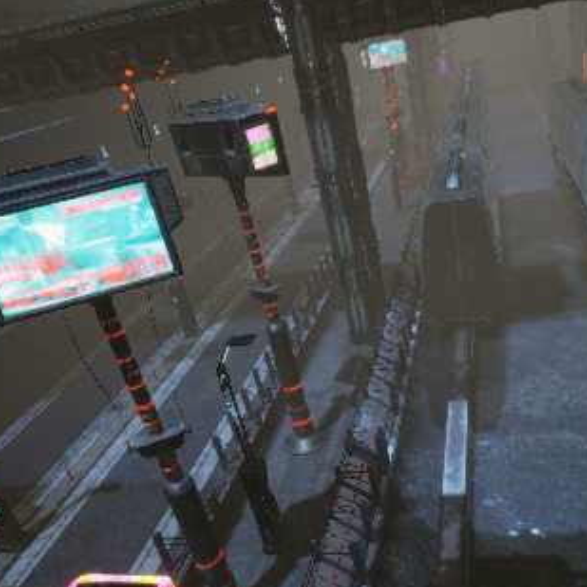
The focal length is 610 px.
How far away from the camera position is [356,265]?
21496 mm

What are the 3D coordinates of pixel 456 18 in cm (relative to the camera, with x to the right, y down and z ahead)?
(478, -779, 1787)

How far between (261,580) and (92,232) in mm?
8878

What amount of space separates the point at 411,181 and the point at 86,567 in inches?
1353

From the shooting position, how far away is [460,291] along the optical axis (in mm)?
22303

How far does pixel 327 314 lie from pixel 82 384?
10.2 m

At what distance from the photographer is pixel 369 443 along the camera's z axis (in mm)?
16333

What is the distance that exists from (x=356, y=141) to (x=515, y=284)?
10.5 metres

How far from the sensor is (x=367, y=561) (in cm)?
1312

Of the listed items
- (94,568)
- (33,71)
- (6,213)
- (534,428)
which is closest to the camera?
(6,213)

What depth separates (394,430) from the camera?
17.4 m

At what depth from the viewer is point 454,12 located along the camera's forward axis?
17.5 metres

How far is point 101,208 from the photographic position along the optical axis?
885 cm

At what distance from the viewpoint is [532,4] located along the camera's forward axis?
56.4 ft

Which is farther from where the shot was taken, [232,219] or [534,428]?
[232,219]

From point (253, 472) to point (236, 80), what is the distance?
1552 inches

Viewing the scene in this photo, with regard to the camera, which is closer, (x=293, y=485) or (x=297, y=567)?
(x=297, y=567)

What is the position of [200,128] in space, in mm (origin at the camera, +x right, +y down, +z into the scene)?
(-1979, -3628, 14532)

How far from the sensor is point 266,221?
139 ft

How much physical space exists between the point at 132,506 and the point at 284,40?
14.3 meters

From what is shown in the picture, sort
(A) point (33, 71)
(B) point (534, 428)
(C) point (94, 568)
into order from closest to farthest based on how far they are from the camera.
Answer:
(C) point (94, 568), (B) point (534, 428), (A) point (33, 71)

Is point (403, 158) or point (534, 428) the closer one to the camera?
point (534, 428)

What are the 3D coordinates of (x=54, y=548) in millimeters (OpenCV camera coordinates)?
(-6232, 6798, 16353)
